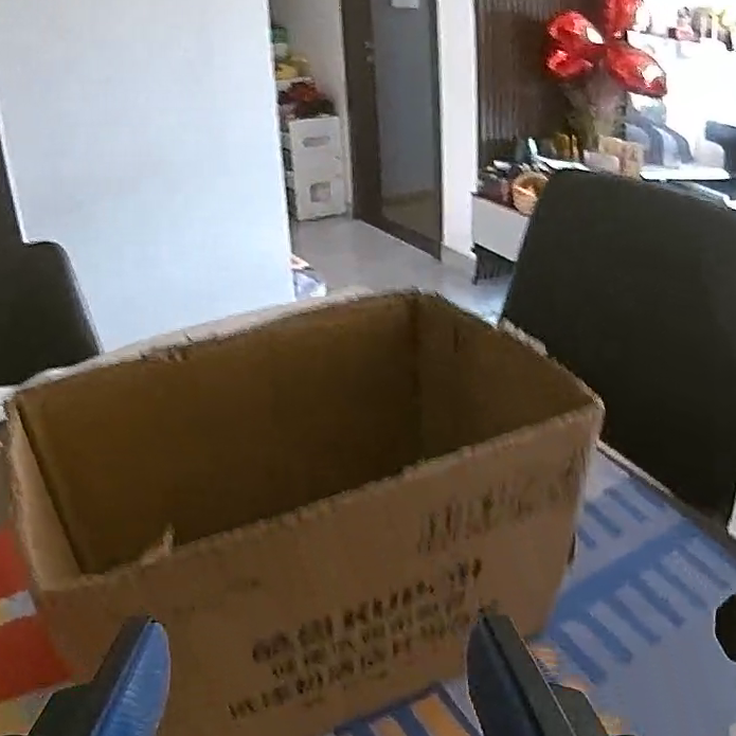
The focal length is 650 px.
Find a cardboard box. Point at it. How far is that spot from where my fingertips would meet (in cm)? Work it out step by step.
Where the fingertips would meet: at (315, 632), depth ≈ 13.1 cm
Cardboard box: at (246, 437), depth ≈ 35.9 cm
Ahead = object depth − fingertip depth = 35.9 − 13.1 = 22.8 cm
Right of the fingertips ≈ -3.9 cm
Down from the fingertips ≈ -4.9 cm
Total distance = √(ahead² + right² + down²) = √(22.8² + (-3.9)² + (-4.9)²) = 23.6 cm
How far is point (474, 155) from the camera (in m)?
2.380
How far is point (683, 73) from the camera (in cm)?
248.5
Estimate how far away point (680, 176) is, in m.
2.811
